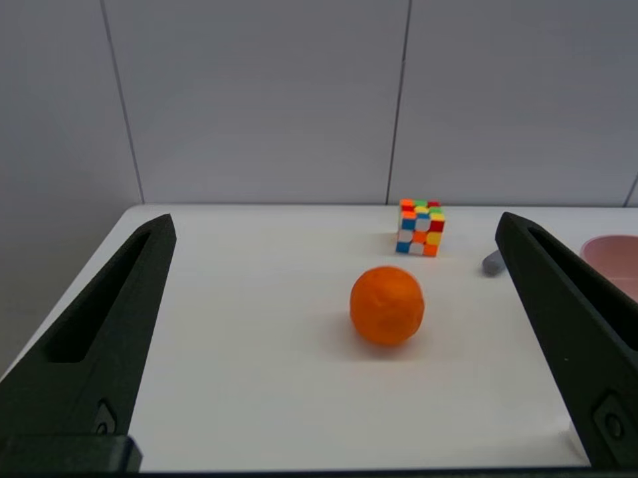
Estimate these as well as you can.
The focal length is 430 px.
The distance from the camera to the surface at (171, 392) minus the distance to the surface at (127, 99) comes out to -22.6 cm.
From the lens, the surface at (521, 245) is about 11.3 cm away.
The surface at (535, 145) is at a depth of 66.5 cm.
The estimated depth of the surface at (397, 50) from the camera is 58.3 cm.
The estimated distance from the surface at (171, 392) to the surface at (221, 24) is 45.6 cm.
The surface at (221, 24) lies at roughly 56.0 cm from the camera.
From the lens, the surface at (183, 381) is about 39.7 cm away.
